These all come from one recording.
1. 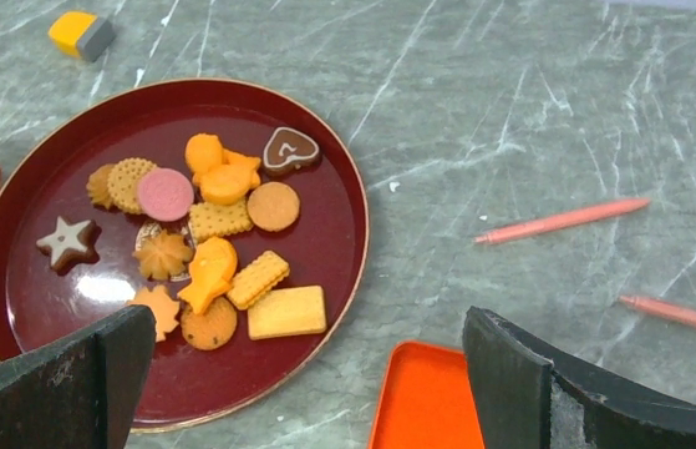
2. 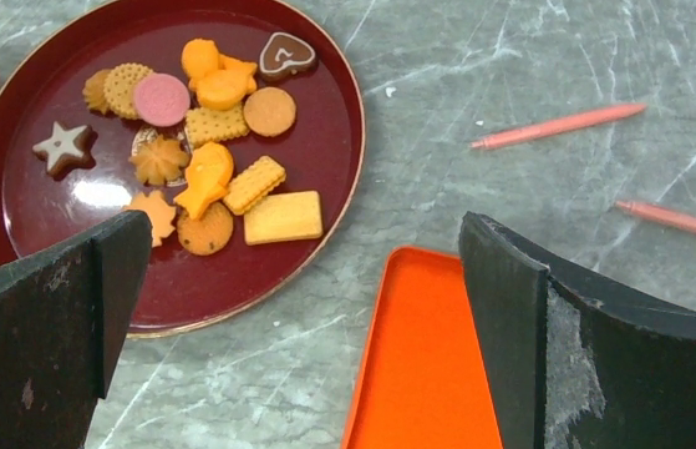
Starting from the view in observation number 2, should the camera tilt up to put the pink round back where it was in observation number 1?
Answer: yes
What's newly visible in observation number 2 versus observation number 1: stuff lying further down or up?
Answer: down
